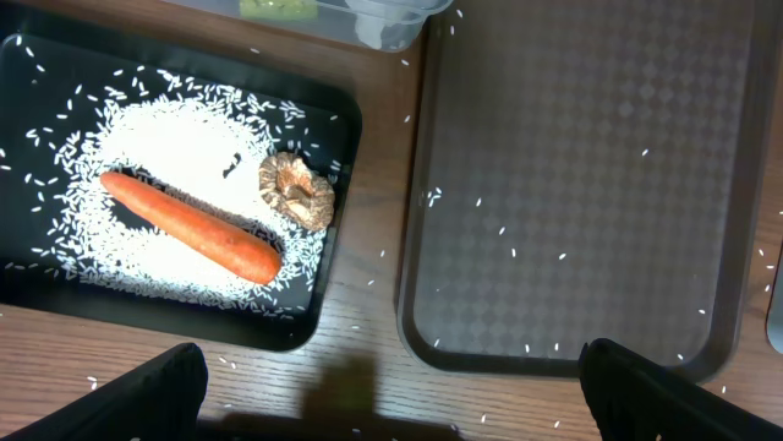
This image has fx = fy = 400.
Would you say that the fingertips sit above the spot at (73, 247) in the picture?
No.
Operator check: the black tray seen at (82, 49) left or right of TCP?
Left!
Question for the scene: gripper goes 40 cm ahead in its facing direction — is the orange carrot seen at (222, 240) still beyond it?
No.
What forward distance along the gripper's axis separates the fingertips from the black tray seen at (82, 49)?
Around 0.235 m to go.
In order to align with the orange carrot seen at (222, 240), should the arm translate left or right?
Left, that's it.
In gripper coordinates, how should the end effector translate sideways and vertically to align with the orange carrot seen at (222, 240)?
Go 0.120 m left and 0.061 m down.
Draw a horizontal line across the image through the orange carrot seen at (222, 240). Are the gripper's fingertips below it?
Yes.
